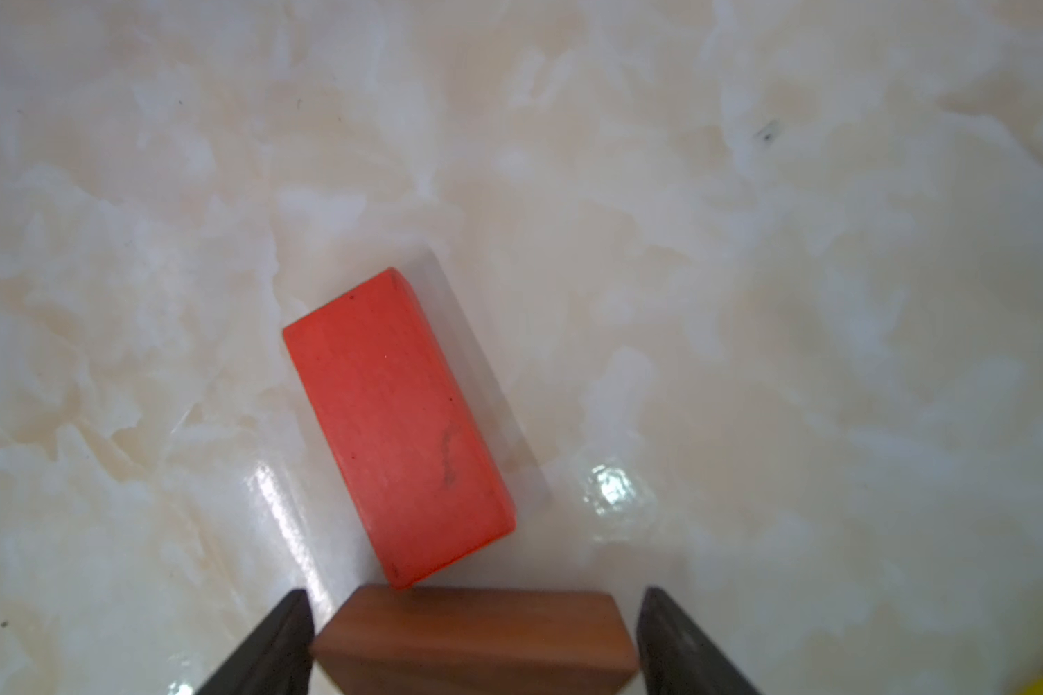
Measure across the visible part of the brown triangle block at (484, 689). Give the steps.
Real span ~ 4.7 cm
Edges: (336, 685), (617, 693)
Apparent span = sqrt((617 - 336)**2 + (693 - 685)**2) = 281 px
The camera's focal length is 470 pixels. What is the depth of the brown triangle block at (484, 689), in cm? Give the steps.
Distance = focal length * real span / apparent span = 470 * 4.7 / 281 = 7.9 cm
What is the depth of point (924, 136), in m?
0.108
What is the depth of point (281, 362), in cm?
11.8
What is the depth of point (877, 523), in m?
0.103
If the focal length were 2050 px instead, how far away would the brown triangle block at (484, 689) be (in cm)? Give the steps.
Distance = focal length * real span / apparent span = 2050 * 4.7 / 281 = 34.3 cm
